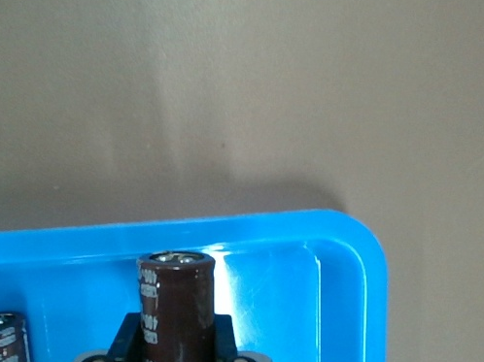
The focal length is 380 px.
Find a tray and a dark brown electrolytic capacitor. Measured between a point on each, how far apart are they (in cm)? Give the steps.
Tray: pixel (300, 276), depth ≈ 21.4 cm
Dark brown electrolytic capacitor: pixel (175, 278), depth ≈ 12.8 cm
Difference across the image ≈ 6.7 cm
Depth difference = 21.4 − 12.8 = 8.6 cm
Total distance = √(difference across the image² + depth difference²) = √(6.7² + 8.6²) = 10.9 cm
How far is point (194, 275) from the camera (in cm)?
13.0
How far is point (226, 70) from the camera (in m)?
0.195
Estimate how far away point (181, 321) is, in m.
0.129
